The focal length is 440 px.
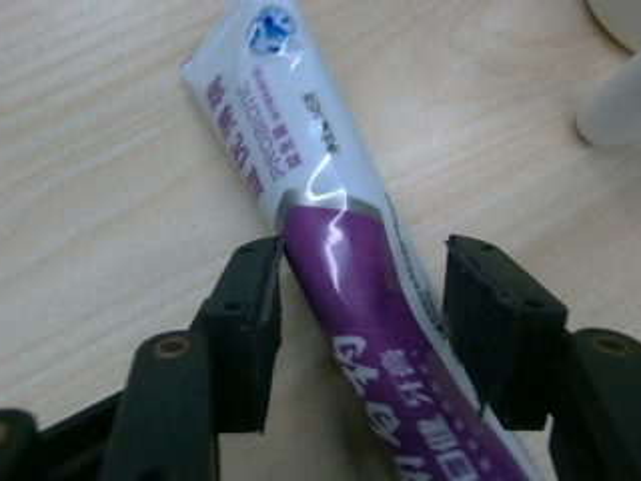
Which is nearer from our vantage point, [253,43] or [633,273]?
[253,43]

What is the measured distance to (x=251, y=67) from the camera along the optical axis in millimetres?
97

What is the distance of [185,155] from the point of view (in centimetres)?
13.2

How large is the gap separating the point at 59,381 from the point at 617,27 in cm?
20.4

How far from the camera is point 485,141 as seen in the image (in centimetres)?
13.9

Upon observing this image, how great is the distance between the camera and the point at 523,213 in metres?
0.134

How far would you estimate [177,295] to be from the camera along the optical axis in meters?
0.123

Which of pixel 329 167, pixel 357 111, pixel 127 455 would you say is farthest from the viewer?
pixel 357 111

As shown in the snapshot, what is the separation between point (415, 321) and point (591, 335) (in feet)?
0.100

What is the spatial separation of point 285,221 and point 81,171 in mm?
75

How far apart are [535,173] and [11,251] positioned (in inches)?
6.24

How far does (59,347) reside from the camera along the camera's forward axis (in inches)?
4.65

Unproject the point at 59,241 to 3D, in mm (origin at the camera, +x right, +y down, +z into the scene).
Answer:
(-74, 0, 125)

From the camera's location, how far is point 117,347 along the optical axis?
0.390ft

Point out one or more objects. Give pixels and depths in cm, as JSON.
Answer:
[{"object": "tube", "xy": [345, 241], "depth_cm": 8.7}]

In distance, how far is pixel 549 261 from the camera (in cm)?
13.1

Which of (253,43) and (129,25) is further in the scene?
(129,25)

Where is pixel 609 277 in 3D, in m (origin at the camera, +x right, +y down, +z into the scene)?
(0.089, 0.011, 0.130)
